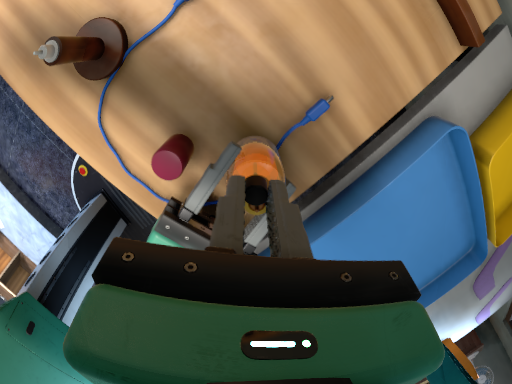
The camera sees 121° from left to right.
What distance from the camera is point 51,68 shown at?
196mm

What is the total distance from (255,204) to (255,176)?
0.019m

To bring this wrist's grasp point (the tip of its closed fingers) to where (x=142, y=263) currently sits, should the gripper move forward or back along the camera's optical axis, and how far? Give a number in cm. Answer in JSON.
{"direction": "back", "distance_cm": 9.8}

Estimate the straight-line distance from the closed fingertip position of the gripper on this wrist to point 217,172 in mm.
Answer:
60

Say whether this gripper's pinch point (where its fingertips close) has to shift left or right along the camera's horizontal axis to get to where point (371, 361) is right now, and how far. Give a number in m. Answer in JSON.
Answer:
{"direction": "right", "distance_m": 0.030}

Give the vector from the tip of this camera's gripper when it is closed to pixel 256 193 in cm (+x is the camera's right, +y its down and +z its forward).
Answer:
(0.1, 0.2, -1.0)

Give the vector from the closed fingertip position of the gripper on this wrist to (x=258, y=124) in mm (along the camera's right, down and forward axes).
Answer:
(3, -70, 86)

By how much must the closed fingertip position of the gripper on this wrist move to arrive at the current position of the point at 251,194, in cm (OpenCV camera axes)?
(-0.3, 0.3, -0.9)

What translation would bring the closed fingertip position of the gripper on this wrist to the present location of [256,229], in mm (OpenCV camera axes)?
(1, 38, 73)

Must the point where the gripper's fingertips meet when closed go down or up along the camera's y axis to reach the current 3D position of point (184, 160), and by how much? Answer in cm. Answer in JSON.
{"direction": "up", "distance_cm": 2.9}

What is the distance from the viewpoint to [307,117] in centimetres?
23.8

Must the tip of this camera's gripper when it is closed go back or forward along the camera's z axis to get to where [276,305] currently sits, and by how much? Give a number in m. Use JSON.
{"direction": "back", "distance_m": 0.102}

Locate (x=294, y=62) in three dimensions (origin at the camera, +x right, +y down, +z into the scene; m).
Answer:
(0.039, -0.130, 0.218)

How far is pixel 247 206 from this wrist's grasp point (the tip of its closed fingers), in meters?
0.028

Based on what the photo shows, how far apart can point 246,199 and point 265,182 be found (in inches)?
0.70

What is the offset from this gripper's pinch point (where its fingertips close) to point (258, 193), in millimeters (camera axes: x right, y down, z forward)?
(2, 2, -10)

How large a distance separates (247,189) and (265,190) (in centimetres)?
1.1

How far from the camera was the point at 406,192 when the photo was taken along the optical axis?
29.5cm

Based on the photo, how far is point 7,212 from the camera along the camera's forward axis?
1.091 metres

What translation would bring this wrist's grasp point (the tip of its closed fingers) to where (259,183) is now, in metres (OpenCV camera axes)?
(0.003, -0.004, -0.009)
